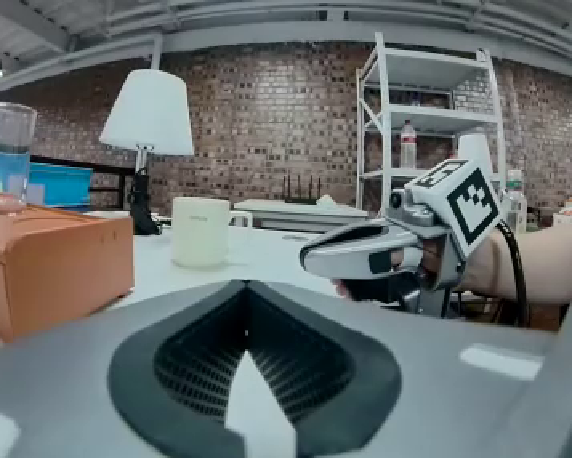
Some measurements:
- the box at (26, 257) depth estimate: 108 mm
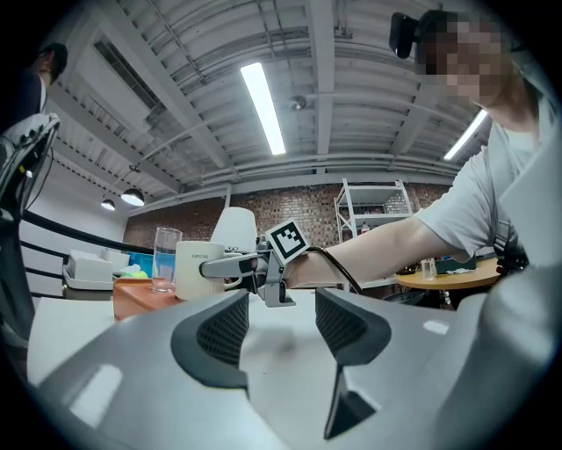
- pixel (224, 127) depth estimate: 1875 mm
